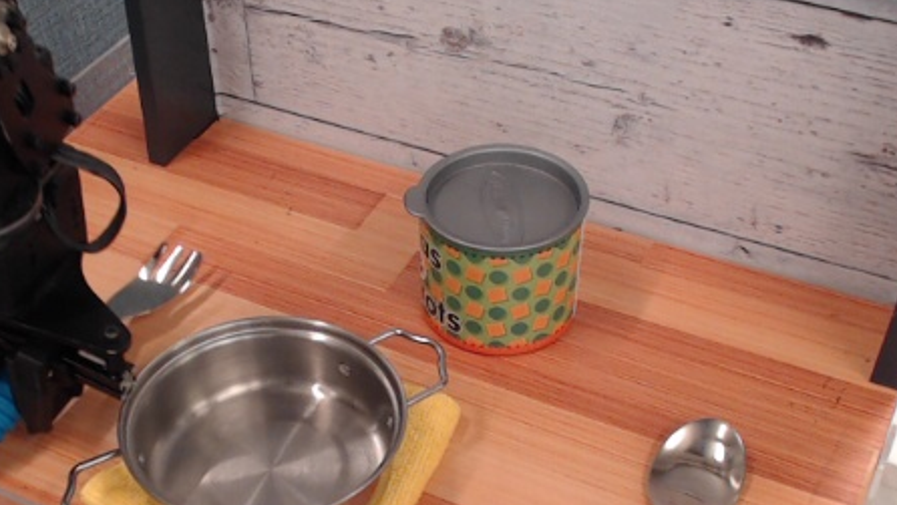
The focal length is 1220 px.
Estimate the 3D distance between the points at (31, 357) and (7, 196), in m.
0.068
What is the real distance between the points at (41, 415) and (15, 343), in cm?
2.9
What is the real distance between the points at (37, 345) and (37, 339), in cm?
0.3
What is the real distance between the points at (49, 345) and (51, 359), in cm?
0.5
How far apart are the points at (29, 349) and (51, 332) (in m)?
0.018
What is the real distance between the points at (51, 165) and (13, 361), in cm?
7.8
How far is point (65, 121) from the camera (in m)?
0.378
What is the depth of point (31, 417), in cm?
44.7
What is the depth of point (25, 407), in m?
0.442
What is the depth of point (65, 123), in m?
0.379
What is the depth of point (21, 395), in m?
0.435
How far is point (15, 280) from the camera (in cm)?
39.7
